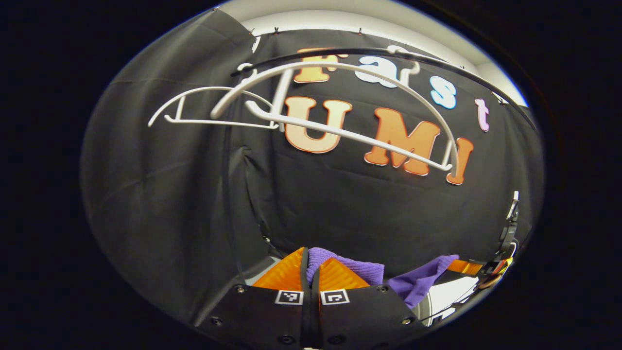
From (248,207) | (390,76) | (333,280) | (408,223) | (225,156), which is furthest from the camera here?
(248,207)

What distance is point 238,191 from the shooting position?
0.870m

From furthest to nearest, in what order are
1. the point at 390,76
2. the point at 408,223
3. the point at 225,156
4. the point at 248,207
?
the point at 248,207
the point at 408,223
the point at 390,76
the point at 225,156

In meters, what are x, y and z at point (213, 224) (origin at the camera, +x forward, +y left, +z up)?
(0.652, 0.490, -0.271)

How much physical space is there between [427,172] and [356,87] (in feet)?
1.946

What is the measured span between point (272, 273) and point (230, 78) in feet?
2.962

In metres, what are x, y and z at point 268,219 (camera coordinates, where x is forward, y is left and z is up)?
(1.038, 0.291, -0.341)

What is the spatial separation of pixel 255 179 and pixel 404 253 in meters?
1.148

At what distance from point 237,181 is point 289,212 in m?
0.390

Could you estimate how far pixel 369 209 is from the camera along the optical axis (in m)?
0.789

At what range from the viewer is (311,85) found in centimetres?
63.9

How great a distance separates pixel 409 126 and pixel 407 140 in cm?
8.2

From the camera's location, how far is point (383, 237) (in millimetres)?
801

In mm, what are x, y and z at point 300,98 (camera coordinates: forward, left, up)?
(678, 47, 442)

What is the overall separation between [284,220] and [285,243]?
219 millimetres

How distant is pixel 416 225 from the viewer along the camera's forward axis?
0.709m

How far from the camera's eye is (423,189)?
657 mm

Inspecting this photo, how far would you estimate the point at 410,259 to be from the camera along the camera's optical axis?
0.760 m

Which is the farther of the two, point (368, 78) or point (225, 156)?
point (368, 78)

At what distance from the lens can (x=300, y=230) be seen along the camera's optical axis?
0.963 meters

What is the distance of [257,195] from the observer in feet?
3.288

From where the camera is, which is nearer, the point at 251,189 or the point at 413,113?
the point at 413,113

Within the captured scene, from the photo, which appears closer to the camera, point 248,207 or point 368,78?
point 368,78
